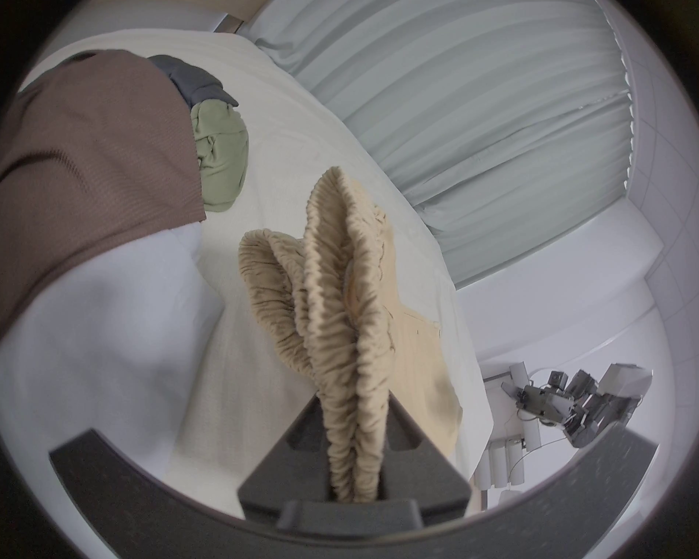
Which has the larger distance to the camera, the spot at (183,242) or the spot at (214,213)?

The spot at (214,213)

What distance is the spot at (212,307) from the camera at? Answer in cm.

Roughly 11.2 centimeters

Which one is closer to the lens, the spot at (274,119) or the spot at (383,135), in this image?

The spot at (274,119)

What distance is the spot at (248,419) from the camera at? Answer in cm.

Roughly 10.4 centimeters

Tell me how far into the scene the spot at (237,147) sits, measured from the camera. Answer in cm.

Roughly 15.4 centimeters

